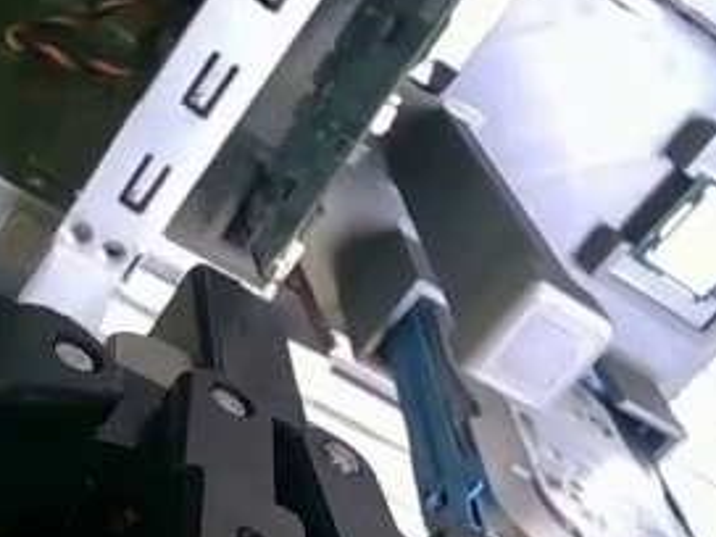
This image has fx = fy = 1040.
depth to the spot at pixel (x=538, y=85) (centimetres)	37
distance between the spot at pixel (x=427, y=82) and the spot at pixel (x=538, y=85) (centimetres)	9
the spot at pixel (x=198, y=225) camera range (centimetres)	36
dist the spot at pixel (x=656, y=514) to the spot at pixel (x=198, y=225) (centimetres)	18
